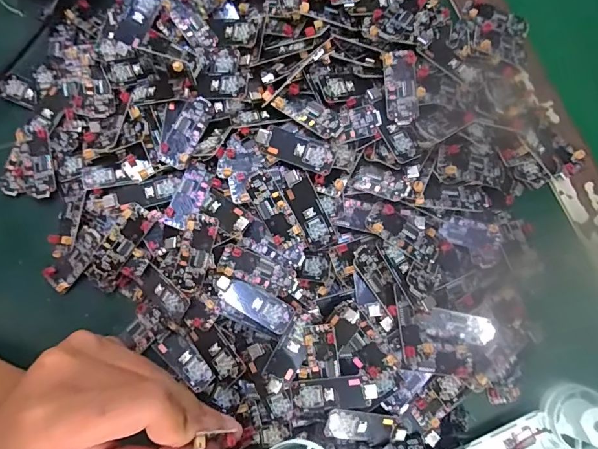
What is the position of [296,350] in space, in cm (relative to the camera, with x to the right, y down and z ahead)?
(-0.2, 7.9, 25.1)

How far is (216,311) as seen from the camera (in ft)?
0.841

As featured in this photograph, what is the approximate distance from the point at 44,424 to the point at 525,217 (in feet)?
0.990

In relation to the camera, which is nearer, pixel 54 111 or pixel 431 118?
pixel 431 118

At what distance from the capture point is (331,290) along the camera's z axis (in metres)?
0.263

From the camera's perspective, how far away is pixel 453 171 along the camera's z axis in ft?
0.838

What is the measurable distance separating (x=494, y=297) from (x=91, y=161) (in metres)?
0.282

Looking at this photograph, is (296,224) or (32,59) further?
(32,59)

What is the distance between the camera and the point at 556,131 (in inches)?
11.80

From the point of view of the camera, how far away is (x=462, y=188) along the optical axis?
0.263 m

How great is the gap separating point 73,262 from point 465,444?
0.277 meters

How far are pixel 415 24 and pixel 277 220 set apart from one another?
6.47 inches

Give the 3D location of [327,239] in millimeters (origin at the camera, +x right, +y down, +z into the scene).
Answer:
(18, 9, 252)

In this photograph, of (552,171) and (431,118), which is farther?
(552,171)

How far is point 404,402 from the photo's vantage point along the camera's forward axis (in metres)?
0.254

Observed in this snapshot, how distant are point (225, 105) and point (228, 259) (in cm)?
10.5

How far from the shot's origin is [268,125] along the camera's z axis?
0.259 meters

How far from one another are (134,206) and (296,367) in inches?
5.65

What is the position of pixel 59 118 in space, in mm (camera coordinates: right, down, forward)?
(-168, -74, 279)

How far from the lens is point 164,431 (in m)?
0.167

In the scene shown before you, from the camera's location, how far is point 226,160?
26.3 cm
